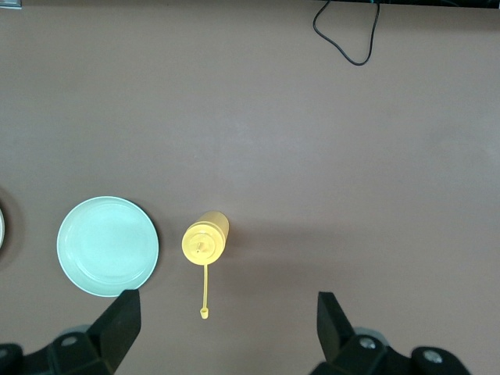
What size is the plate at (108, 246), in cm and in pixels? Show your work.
Actual size ≈ 19.6 cm
Edge pixels: (57, 246), (158, 246)
Size in the image = 158 − 57 = 101 px
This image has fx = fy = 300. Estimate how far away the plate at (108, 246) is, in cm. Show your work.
Distance = focal length × actual size / size in the image = 300 × 19.6 / 101 = 58.2 cm
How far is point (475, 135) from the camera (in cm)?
60.4
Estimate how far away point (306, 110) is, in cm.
60.0
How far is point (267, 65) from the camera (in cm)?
59.7
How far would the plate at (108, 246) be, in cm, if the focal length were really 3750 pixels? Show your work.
Distance = focal length × actual size / size in the image = 3750 × 19.6 / 101 = 727.7 cm
